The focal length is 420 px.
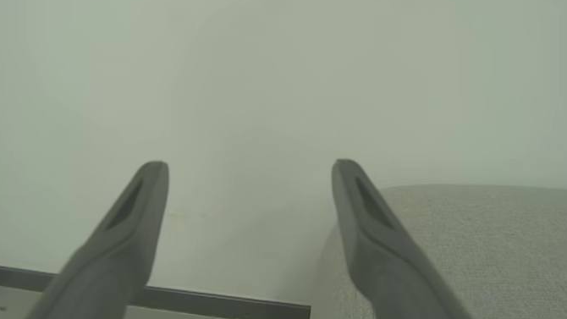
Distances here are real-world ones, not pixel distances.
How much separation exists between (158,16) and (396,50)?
279mm

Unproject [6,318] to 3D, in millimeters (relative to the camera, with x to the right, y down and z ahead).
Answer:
(-491, 283, 698)

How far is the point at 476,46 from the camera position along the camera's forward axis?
0.441m

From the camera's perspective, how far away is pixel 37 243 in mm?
705

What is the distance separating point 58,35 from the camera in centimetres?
52.1

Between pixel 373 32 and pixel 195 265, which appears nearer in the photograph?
pixel 373 32

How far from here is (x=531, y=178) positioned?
495 mm

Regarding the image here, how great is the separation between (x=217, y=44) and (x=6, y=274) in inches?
24.86

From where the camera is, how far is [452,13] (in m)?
0.431

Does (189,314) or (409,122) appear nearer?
(409,122)

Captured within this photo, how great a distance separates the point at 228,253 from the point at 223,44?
32.2 centimetres

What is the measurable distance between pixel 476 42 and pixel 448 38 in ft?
0.094

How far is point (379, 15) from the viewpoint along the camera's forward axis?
44.5cm

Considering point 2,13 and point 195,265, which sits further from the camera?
point 195,265

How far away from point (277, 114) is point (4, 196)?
0.501 metres

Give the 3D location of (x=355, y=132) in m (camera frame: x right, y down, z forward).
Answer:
(0.089, -0.033, 0.511)

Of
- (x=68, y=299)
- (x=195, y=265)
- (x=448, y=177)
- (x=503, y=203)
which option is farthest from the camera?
(x=195, y=265)

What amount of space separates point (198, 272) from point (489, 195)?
45.0 cm

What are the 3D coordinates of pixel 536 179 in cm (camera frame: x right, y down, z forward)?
(29.9, 2.4, 49.5)

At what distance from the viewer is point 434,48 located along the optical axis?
45.0 centimetres

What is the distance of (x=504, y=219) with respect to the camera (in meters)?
0.388

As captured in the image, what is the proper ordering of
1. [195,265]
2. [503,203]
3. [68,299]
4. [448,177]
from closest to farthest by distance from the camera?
[68,299] → [503,203] → [448,177] → [195,265]

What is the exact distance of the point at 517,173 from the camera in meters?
0.496
